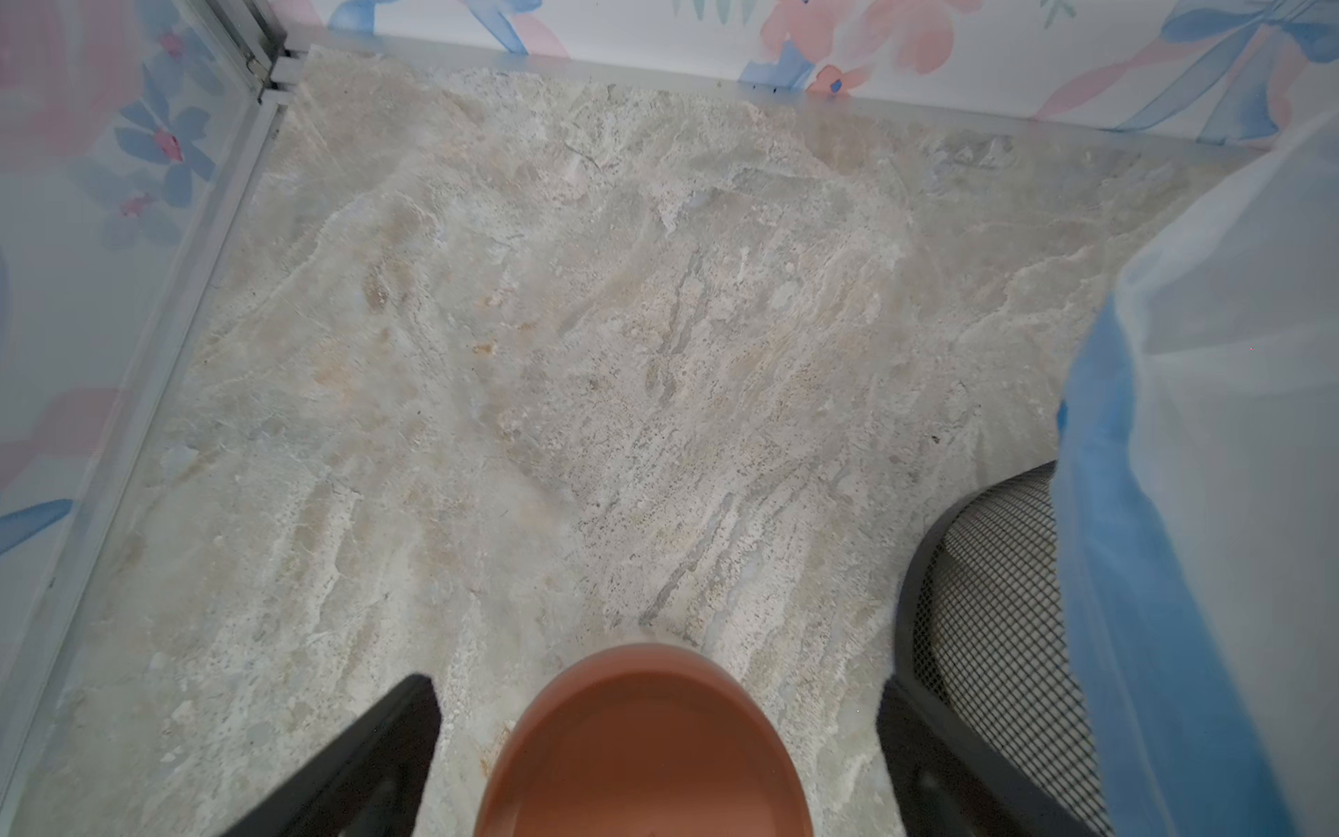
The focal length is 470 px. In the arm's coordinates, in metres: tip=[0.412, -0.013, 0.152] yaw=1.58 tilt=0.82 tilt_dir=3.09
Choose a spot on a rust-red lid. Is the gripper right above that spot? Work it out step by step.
Rust-red lid: pixel (646, 747)
Going straight down, the gripper lands at: (655, 677)
Offset right in the picture ≈ -0.002 m
Offset up in the picture ≈ -0.014 m
Picture right, in the arm's axes = (cos(yaw), sin(yaw)) = (cos(1.58), sin(1.58)) = (-0.009, 1.000)
Picture up, in the arm's axes = (-sin(yaw), cos(yaw)) = (-1.000, -0.009)
Move = offset right × picture right + offset up × picture up = -0.002 × (-0.009, 1.000) + (-0.014) × (-1.000, -0.009) = (0.014, -0.002) m
Goal = tip + move = (0.412, -0.013) + (0.014, -0.002) = (0.426, -0.015) m
Distance to move = √(0.014² + (-0.002)²) = 0.014 m
Lined up (within 0.02 m)? 0.014 < 0.02, so yes
